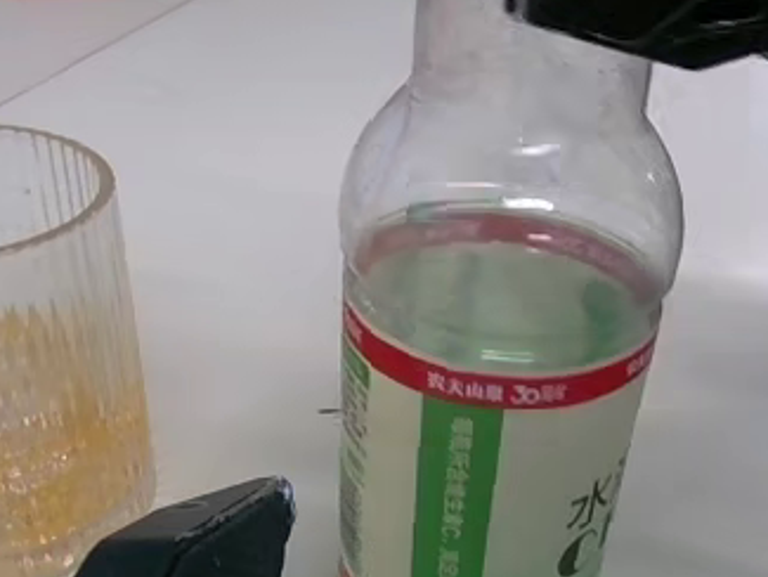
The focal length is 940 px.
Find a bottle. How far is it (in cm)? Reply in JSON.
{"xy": [509, 206], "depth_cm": 14.8}
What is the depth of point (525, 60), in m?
0.14
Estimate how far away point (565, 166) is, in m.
0.15
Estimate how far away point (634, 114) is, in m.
0.15
